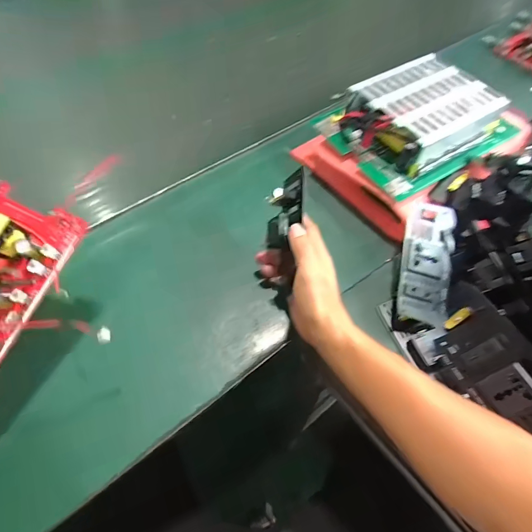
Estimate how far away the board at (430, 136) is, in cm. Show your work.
Edges: (361, 173), (504, 94)
Physical size ≈ 22.4 cm
Size in pixels = √((504 - 361)² + (173 - 94)²) = 163 px
Focal length ≈ 370 px
Distance = focal length × physical size / size in pixels = 370 × 22.4 / 163 = 50.8 cm
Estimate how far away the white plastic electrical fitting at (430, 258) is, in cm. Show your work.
Edges: (431, 203), (420, 322)
Physical size ≈ 13.5 cm
Size in pixels = √((431 - 420)² + (322 - 203)²) = 120 px
Distance = focal length × physical size / size in pixels = 370 × 13.5 / 120 = 41.6 cm
